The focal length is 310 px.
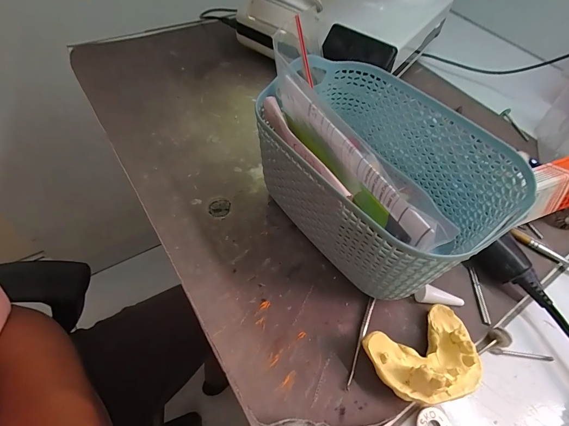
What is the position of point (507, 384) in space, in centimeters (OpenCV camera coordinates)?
(14.6, 11.2, 20.1)

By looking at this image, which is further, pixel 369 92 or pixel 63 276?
pixel 63 276

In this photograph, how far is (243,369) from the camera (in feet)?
0.620

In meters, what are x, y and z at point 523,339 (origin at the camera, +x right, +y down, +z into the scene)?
(0.169, 0.090, 0.217)

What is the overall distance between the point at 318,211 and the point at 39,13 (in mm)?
466

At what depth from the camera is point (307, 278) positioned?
0.228m

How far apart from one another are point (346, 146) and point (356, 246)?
2.31 inches

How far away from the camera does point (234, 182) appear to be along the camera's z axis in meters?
0.274

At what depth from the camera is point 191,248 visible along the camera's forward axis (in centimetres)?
23.4

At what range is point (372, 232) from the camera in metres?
0.159

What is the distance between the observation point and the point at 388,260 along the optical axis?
16.3cm

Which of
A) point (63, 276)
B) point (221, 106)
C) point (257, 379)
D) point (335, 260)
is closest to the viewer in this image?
point (257, 379)

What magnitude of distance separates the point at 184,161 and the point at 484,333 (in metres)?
0.279

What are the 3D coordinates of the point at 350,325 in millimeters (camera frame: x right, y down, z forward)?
(45, 78, 211)

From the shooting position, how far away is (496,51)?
23.17 inches

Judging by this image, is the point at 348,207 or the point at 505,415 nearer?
the point at 348,207

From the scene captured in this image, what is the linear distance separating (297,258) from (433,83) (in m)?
0.302

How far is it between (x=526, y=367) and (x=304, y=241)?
172 millimetres

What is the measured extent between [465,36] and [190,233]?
60.2cm

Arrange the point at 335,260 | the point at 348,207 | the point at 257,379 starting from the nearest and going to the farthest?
the point at 348,207, the point at 257,379, the point at 335,260

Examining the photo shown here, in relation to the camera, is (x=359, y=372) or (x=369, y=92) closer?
(x=359, y=372)

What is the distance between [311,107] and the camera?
0.189m

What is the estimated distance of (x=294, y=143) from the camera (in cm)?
18.9
